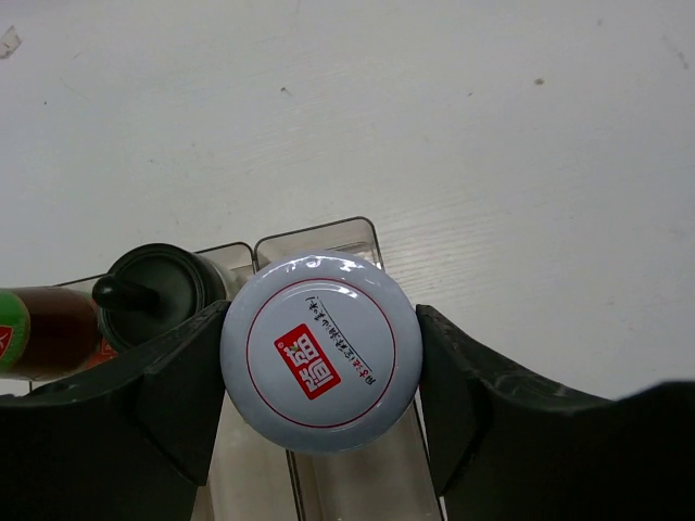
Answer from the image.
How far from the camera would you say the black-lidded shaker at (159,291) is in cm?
21.7
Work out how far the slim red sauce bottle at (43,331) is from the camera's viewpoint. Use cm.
20.9
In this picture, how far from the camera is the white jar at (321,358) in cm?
12.3
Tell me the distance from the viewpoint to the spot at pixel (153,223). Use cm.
34.4
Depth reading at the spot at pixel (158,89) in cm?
36.5
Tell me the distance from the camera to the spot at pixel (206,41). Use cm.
37.0
